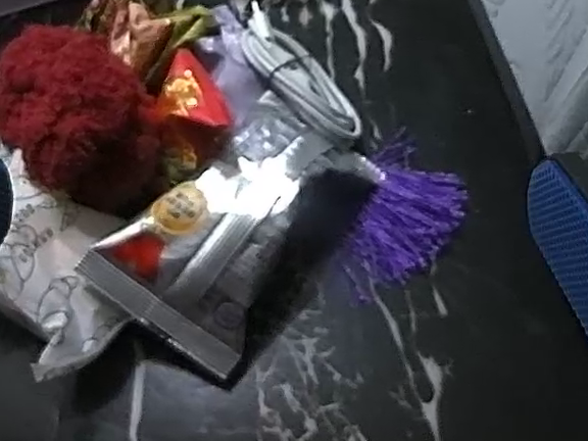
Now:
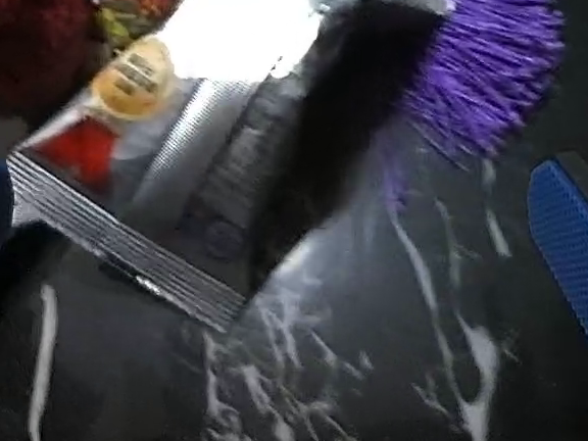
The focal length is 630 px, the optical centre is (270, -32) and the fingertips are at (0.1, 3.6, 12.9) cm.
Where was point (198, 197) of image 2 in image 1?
[216, 286]
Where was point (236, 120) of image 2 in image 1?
[246, 239]
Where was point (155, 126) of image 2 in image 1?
[192, 238]
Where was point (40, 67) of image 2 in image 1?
[124, 177]
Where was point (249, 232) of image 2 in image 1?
[247, 310]
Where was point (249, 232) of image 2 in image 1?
[247, 310]
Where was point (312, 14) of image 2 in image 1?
[295, 177]
